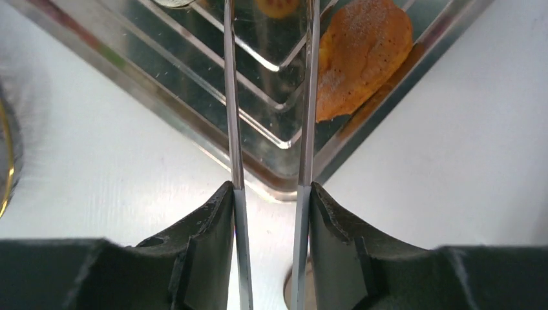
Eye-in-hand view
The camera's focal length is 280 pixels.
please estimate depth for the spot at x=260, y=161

About 243mm

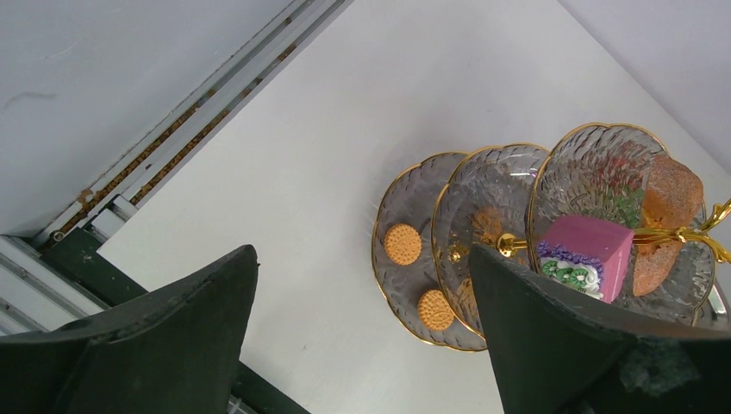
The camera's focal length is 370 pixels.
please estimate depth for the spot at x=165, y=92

About 417mm

